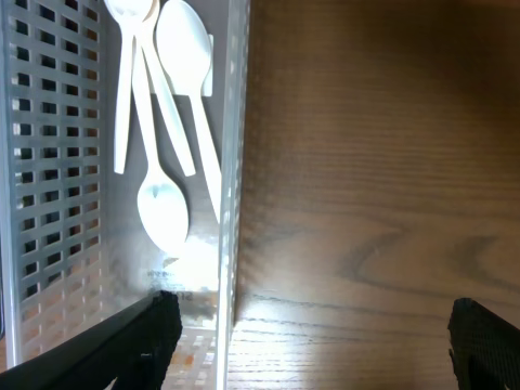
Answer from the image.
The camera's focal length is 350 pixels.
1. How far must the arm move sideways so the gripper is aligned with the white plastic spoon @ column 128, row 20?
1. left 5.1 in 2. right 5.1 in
1
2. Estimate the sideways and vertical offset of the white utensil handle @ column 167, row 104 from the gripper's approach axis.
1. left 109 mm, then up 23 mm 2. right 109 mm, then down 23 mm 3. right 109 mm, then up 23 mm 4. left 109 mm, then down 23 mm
1
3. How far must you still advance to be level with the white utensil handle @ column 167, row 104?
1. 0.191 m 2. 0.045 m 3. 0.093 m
1
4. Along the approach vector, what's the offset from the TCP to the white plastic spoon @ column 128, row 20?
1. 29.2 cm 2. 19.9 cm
2
